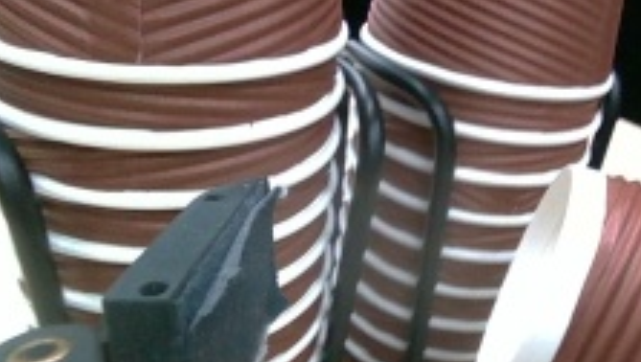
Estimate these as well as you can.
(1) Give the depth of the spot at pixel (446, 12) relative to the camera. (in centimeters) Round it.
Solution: 18 centimeters.
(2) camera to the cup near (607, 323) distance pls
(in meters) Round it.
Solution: I'd estimate 0.11 meters.
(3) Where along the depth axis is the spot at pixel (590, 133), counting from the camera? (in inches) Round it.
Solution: About 8 inches.
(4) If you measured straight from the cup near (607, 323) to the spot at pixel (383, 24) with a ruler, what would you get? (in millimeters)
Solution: Around 120 millimeters.
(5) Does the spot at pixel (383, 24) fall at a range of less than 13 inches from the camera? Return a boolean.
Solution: True
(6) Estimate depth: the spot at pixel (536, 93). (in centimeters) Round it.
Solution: Roughly 18 centimeters from the viewpoint.
